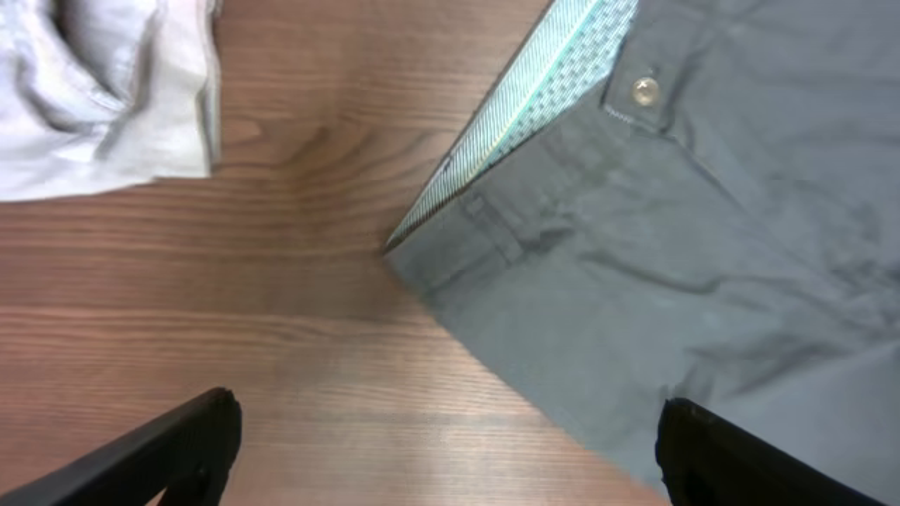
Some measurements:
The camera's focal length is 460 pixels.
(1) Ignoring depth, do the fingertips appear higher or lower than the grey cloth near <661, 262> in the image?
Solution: lower
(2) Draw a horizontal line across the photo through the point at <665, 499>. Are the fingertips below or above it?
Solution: above
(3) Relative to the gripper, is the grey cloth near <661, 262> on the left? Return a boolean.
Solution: false
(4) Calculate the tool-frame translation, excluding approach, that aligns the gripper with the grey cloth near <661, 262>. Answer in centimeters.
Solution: right by 14.0, down by 6.6
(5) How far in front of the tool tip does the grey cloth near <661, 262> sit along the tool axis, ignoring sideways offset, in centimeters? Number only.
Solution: 19.9
